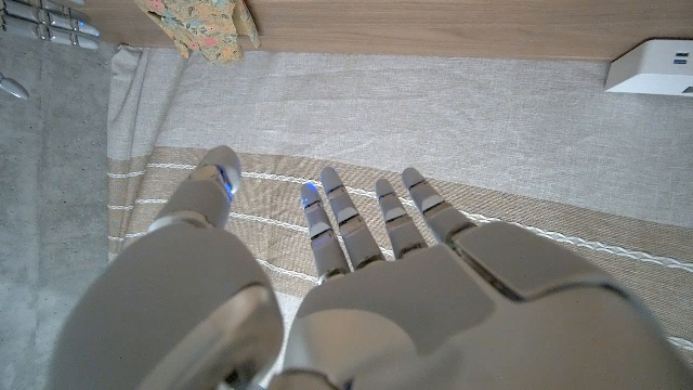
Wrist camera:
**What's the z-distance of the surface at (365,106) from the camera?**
0.539 m.

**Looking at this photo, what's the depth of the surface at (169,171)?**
0.761 m.

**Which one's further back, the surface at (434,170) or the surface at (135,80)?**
The surface at (135,80).

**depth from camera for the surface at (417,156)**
0.504 m.

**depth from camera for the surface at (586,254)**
0.410 m.

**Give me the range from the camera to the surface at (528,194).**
0.439 m.

